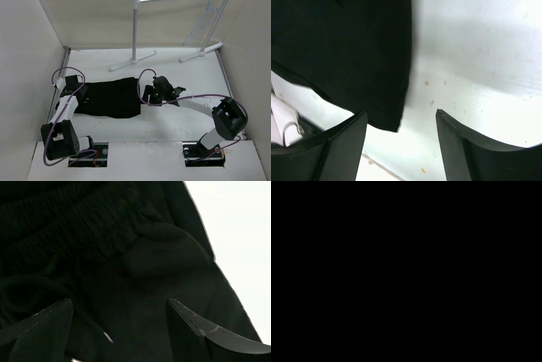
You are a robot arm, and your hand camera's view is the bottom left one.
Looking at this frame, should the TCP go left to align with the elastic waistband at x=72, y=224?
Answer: yes
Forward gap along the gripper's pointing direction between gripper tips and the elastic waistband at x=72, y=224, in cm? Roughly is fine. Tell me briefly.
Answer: Roughly 6 cm ahead of the tips.
